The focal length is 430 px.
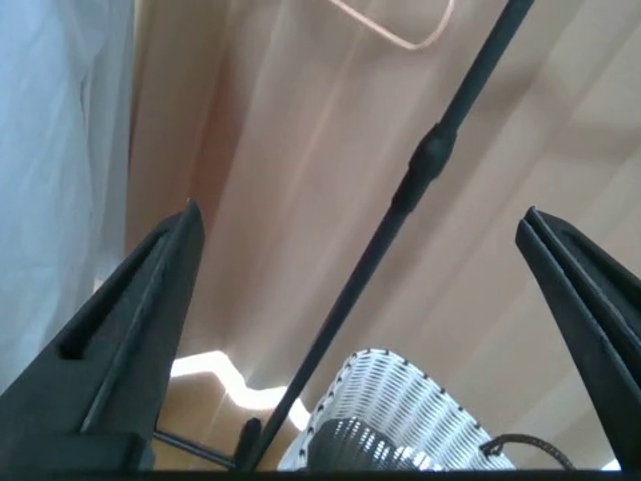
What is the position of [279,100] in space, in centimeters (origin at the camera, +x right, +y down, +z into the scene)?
(-6.6, -22.9, 71.4)

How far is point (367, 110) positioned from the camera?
0.703 m

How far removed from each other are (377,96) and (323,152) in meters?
0.131

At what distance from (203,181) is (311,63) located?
291 mm

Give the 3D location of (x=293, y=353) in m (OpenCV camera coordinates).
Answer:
(-0.064, 0.265, 1.028)

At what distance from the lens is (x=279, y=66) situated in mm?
682

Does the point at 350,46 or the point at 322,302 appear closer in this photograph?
the point at 350,46

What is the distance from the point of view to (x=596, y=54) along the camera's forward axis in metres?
0.632

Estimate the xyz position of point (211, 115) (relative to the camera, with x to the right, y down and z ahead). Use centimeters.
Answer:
(-18.2, -21.0, 73.4)

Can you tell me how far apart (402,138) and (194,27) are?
36.6 centimetres

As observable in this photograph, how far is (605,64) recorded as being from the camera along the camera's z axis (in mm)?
639

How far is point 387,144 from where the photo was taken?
729 millimetres

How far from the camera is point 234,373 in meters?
1.012

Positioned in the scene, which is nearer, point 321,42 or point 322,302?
point 321,42

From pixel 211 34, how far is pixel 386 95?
28.4cm

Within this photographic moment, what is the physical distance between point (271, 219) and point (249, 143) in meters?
0.153

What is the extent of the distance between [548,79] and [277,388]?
84.1cm

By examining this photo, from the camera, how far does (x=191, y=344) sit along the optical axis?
40.42 inches

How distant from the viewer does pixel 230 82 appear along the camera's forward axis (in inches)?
27.62

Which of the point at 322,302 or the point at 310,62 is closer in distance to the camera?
the point at 310,62

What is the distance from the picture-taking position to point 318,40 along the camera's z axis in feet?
2.149
